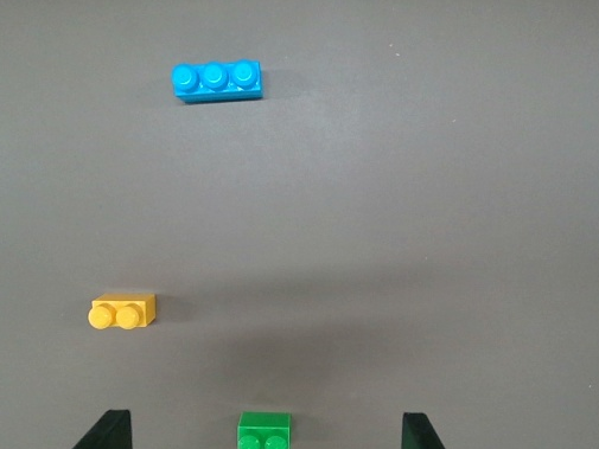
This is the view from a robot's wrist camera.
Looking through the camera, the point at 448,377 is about 22.9 in away.
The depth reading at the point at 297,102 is 21.6 in.
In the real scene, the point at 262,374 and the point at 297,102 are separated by 13.4 in, point to point.
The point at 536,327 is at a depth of 22.7 in.
